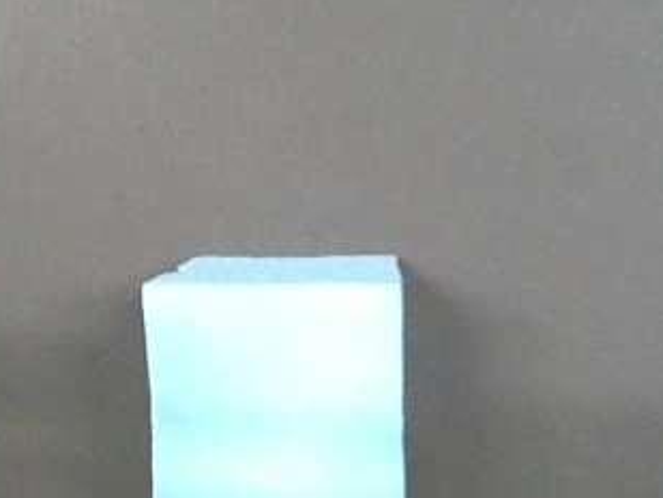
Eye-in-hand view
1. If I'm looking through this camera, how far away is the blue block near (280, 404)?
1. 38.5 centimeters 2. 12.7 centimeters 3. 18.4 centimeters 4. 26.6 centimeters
3
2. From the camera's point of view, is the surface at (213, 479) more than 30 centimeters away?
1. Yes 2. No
2
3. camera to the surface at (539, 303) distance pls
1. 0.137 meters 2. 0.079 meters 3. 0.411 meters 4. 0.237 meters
4
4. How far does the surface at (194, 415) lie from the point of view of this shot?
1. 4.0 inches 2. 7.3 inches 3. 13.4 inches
2
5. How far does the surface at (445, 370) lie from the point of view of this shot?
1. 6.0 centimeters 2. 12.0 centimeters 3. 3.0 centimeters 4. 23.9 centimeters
4
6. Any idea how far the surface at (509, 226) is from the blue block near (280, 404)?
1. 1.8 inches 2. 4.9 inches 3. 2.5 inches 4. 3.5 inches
4
